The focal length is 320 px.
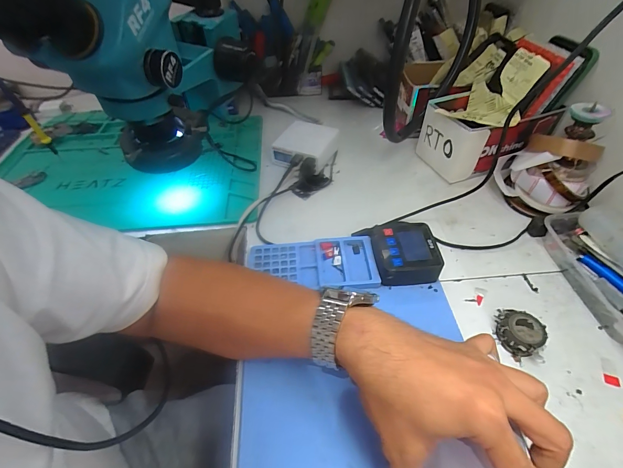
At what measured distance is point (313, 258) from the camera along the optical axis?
392 millimetres

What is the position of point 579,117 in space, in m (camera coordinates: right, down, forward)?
(0.327, -0.141, 0.391)

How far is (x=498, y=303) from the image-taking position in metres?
0.363

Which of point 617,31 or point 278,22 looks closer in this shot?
point 617,31

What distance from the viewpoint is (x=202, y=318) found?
0.294 m

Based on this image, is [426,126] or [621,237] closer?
[621,237]

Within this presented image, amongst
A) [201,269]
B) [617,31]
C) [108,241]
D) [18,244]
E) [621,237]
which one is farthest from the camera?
[617,31]

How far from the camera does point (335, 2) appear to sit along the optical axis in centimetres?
60.4

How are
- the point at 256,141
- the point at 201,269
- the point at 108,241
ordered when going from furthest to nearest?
1. the point at 256,141
2. the point at 201,269
3. the point at 108,241

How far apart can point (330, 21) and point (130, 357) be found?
0.691 meters

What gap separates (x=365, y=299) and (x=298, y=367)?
10.8cm

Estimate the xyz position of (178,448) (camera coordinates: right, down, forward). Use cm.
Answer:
(-16.4, 26.6, 39.7)

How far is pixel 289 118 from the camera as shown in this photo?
26.64 inches

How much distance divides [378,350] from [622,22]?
0.511 m

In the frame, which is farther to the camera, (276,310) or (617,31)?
(617,31)

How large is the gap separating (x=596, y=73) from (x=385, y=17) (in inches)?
16.75

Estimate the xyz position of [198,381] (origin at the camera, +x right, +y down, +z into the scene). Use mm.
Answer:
(-173, 226, 492)

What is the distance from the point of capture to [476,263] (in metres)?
0.401

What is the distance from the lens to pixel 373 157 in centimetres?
56.5

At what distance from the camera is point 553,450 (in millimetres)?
204

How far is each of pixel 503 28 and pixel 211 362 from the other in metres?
0.771

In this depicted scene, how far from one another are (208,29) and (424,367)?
46.1 centimetres

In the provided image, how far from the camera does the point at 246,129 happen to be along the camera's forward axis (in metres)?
0.623
